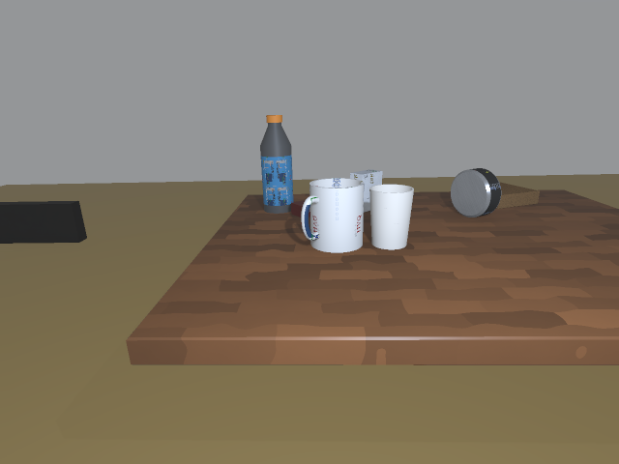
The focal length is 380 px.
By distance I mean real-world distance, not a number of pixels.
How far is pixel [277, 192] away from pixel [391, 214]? roughly 27.4 cm
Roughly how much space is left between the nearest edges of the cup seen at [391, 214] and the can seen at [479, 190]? roughly 17.3 cm
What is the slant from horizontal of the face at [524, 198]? roughly 89 degrees
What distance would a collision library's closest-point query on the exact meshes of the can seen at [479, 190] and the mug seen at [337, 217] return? roughly 22.9 cm
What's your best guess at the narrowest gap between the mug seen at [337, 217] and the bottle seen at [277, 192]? roughly 16.2 cm
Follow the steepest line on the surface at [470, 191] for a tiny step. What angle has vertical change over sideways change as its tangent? roughly 90 degrees
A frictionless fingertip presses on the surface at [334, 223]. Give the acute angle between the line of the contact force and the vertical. roughly 90 degrees
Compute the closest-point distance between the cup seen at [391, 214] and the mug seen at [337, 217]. roughly 0.8 cm
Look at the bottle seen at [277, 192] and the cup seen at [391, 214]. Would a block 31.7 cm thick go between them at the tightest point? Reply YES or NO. NO
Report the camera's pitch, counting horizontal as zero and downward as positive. roughly 18 degrees
